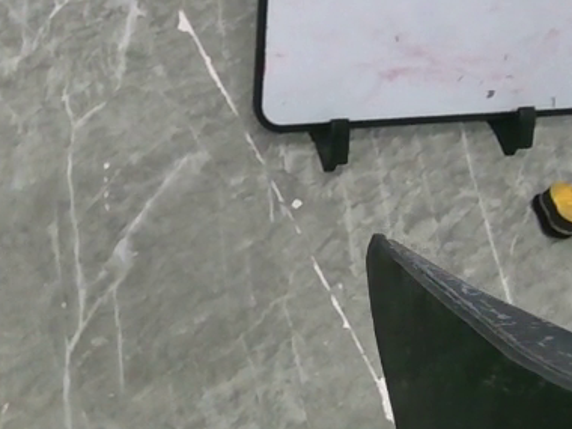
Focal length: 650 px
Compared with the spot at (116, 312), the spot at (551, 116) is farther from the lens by seventeen centimetres.
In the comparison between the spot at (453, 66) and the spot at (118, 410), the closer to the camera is the spot at (118, 410).
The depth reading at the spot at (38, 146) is forty centimetres.
